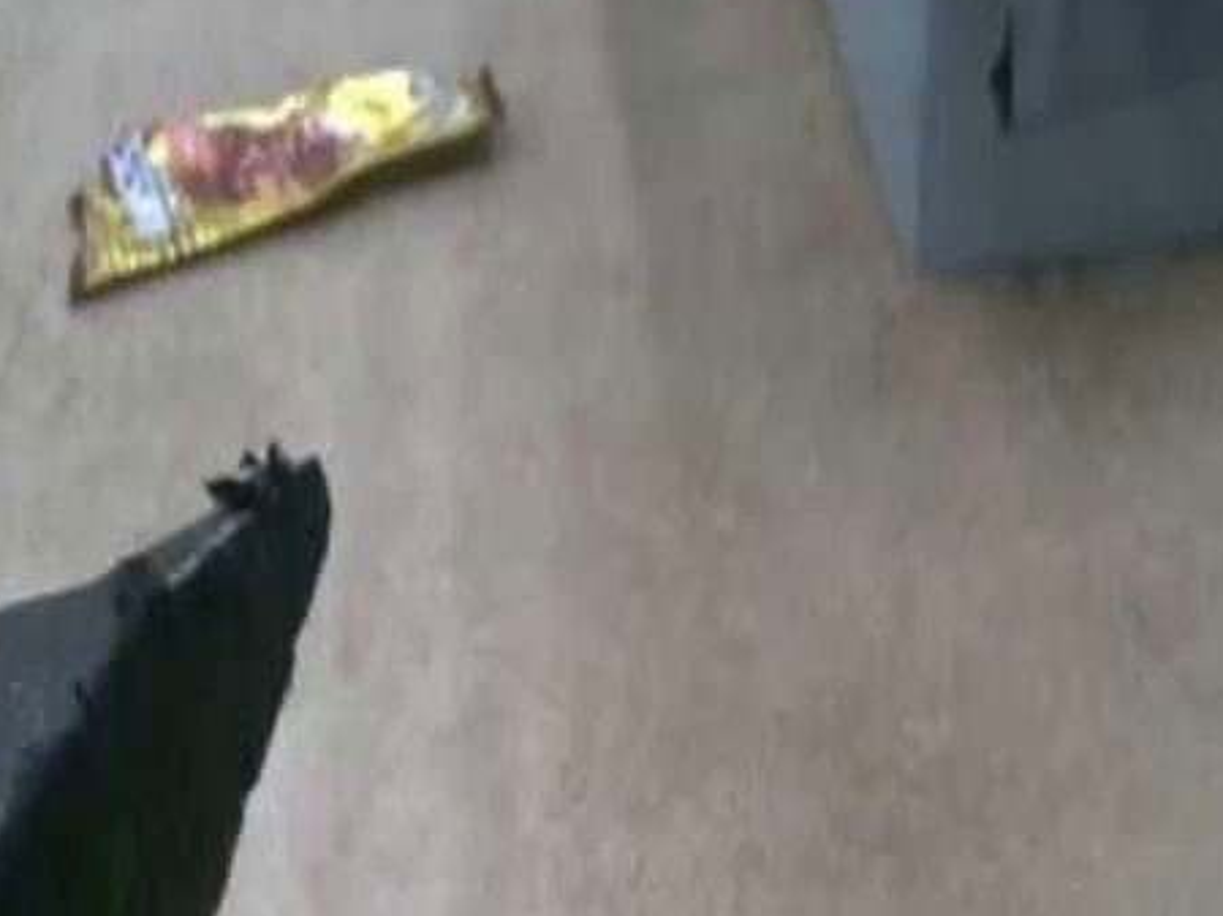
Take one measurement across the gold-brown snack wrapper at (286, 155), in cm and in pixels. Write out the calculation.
Real size: about 19.8 cm
Edge pixels: (75, 224), (494, 89)
Apparent size = sqrt((494 - 75)^2 + (224 - 89)^2) = 440 px
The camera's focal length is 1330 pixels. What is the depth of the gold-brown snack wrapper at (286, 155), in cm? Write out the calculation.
Depth = focal length * real size / apparent size = 1330 * 19.8 / 440 = 59.9 cm
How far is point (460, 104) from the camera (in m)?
0.638
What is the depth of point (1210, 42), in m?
0.450
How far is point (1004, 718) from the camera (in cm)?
46.4
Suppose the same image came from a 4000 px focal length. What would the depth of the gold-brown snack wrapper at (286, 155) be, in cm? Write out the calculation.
Depth = focal length * real size / apparent size = 4000 * 19.8 / 440 = 180.0 cm
